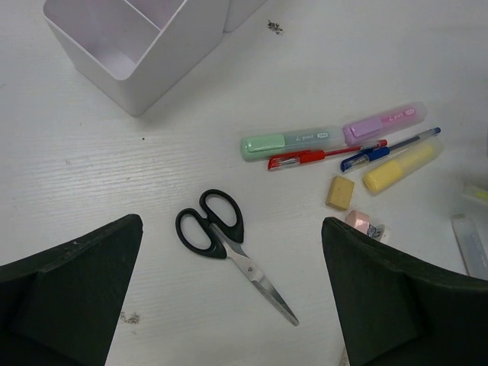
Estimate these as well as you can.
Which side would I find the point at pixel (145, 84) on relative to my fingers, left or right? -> Left
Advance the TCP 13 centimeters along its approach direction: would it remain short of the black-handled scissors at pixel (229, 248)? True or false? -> False
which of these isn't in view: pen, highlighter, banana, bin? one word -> banana
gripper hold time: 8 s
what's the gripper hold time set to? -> 8 s
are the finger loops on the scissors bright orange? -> No, they're black.
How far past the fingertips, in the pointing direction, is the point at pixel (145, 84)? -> 15.8 centimeters
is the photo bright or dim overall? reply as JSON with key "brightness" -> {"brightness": "dim"}
